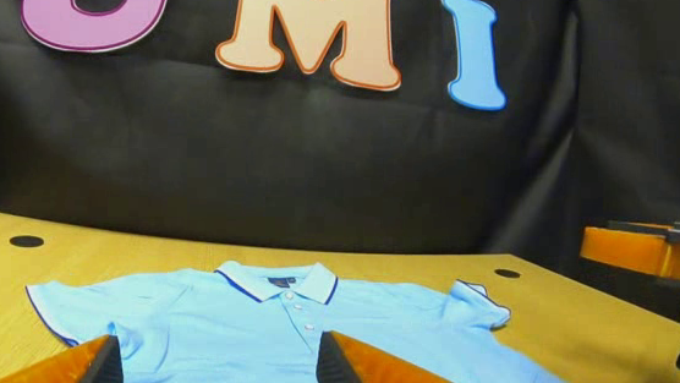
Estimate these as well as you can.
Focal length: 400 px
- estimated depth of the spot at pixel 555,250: 73.0 cm
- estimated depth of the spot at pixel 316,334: 36.4 cm
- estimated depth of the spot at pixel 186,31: 53.0 cm
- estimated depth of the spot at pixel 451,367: 31.4 cm
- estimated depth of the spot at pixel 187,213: 59.0 cm
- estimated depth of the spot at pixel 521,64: 74.3 cm
